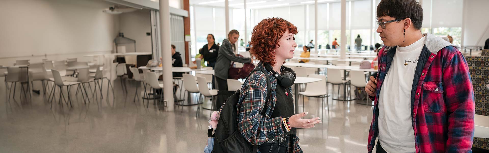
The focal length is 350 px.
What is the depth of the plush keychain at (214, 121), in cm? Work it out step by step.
Edge pixels: (217, 110), (212, 128)
Actual size ≈ 9.2 cm
Size in pixels = √((217 − 212)² + (128 − 110)²) = 19 px
Distance from the camera = focal length × actual size ÷ size in pixels = 350 × 9.2 ÷ 19 = 169.5 cm
